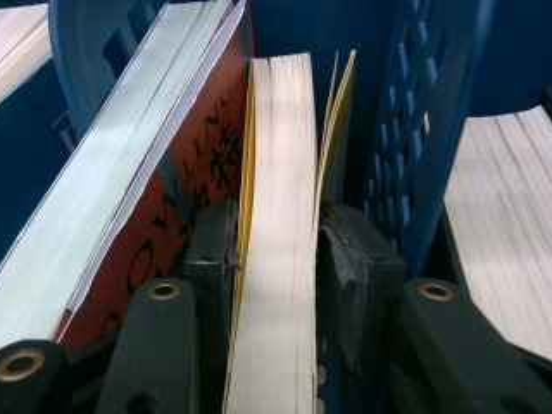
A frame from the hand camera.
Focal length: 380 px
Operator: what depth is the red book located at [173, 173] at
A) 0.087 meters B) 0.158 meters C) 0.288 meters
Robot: A)
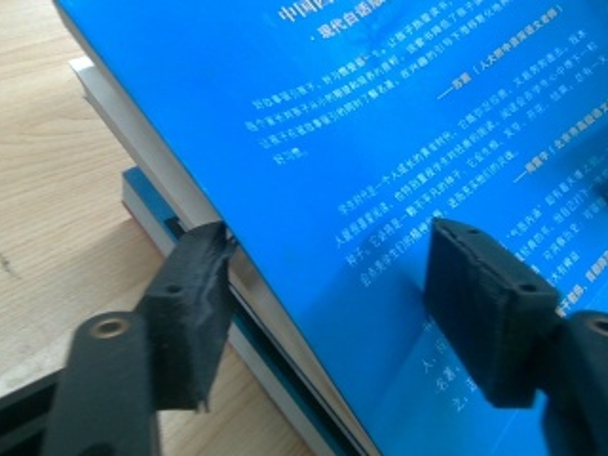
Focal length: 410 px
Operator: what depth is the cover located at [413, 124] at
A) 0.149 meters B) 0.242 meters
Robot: A)
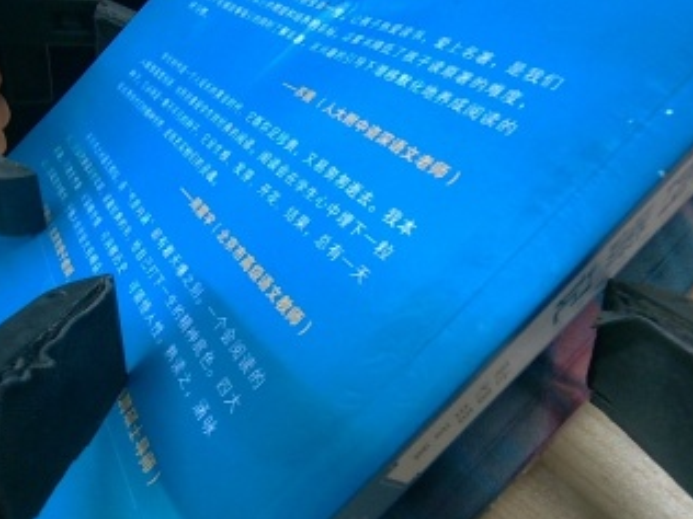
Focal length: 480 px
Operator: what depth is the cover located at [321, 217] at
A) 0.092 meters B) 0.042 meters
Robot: A)
